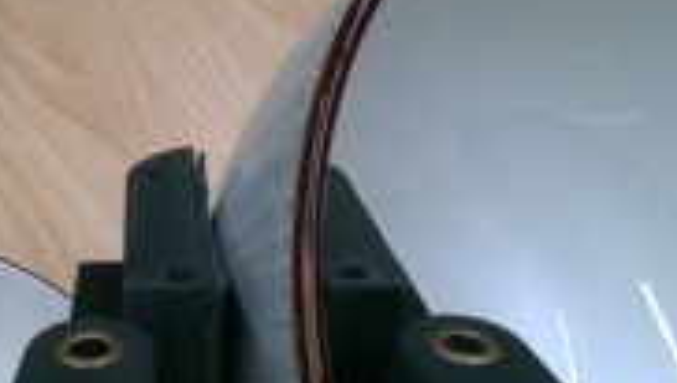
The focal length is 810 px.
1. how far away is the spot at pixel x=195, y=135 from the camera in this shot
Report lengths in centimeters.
32.4
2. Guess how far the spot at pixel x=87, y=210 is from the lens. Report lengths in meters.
0.290
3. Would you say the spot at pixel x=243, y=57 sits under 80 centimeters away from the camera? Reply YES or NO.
YES
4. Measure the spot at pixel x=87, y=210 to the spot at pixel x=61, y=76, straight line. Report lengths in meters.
0.071
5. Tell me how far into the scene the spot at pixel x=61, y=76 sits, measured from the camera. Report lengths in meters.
0.327
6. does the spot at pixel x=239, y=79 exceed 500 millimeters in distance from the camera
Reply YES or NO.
NO
